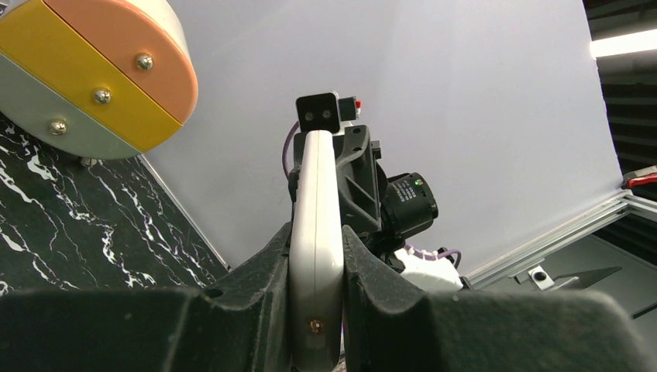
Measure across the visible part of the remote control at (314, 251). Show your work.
True span ~ 1.6 cm
Edges: (290, 251), (342, 251)
Span in the image = 342 - 290 = 52 px
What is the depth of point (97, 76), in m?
0.43
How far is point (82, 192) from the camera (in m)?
0.51
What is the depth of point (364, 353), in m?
0.07
